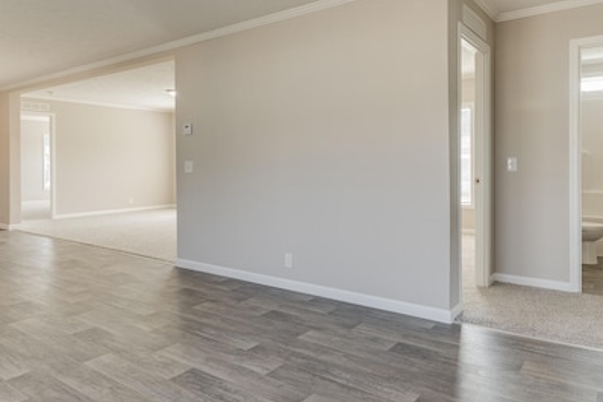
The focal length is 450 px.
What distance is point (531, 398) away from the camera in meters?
2.34

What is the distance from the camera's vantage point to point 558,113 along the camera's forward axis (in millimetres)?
4057

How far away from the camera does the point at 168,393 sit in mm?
2312

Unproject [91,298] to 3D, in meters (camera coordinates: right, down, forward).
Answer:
(-1.83, 0.84, 3.88)

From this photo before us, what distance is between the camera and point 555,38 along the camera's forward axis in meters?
4.01

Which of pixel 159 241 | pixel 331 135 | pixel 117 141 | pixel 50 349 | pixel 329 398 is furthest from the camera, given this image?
pixel 117 141

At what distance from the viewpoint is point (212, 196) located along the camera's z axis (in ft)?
15.4

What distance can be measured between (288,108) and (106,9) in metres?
1.86

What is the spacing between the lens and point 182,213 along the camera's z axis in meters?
4.98

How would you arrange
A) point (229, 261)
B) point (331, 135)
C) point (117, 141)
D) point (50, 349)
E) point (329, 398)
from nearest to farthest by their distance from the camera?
point (329, 398) < point (50, 349) < point (331, 135) < point (229, 261) < point (117, 141)

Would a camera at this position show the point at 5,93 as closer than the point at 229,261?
No

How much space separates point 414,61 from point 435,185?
3.08ft

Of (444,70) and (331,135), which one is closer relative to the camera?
(444,70)

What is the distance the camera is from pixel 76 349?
281 cm

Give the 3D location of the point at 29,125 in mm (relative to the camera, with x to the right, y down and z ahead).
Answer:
(-8194, -2293, 12964)

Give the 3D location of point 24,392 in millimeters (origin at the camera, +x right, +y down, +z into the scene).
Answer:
(-1414, 968, 2290)

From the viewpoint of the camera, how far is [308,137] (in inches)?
155

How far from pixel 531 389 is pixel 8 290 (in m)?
4.23

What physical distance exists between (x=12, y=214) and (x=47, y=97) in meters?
2.58

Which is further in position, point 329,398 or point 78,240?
point 78,240

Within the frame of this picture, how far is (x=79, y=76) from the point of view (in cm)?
631

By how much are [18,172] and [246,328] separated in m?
6.80

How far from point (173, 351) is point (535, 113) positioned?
12.1ft
